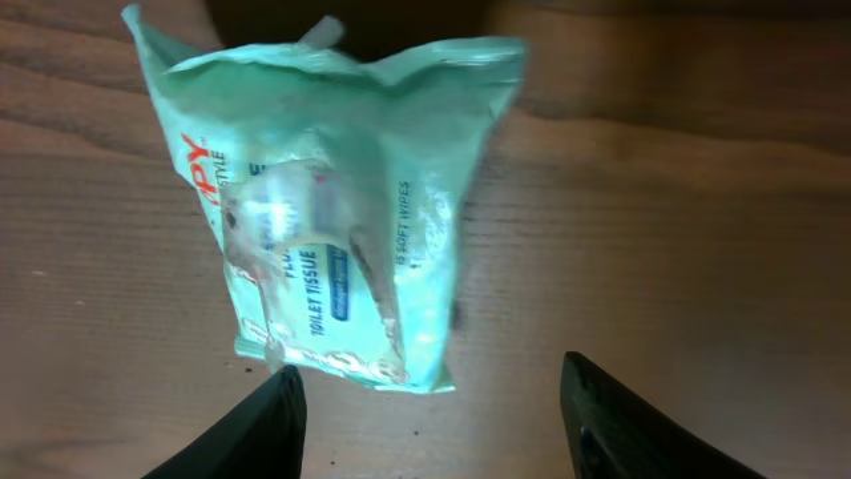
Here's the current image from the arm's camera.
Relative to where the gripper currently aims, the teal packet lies 1.9 cm to the left and 5.2 cm up.
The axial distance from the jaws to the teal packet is 1.4 cm.
